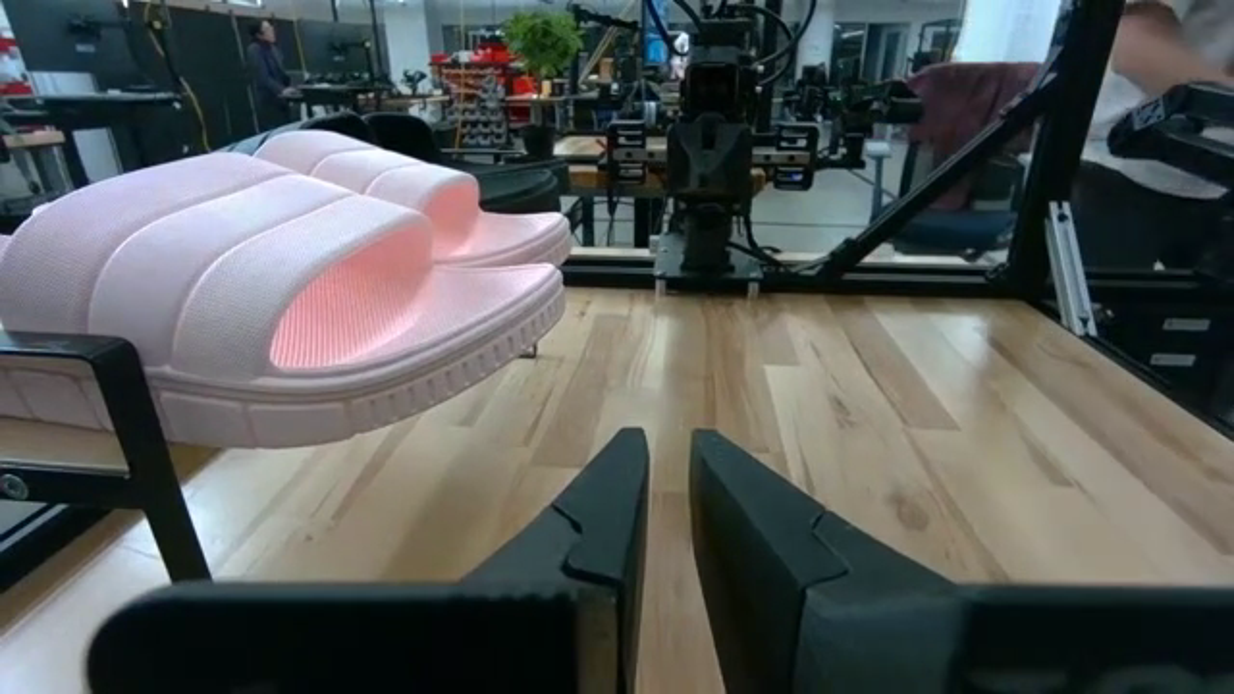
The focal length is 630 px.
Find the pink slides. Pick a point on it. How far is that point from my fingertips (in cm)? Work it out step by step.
Where the fingertips would meet: at (678, 461), depth ≈ 11.0 cm
Pink slides: at (290, 270), depth ≈ 16.2 cm
Forward = object depth − fingertip depth = 16.2 − 11.0 = 5.2 cm
Right of the fingertips ≈ -9.7 cm
Down from the fingertips ≈ -4.1 cm
Straight-line distance = √(forward² + right² + down²) = √(5.2² + (-9.7)² + (-4.1)²) = 11.7 cm
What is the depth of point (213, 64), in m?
4.24
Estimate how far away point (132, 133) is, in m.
3.75
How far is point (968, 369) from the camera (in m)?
0.56
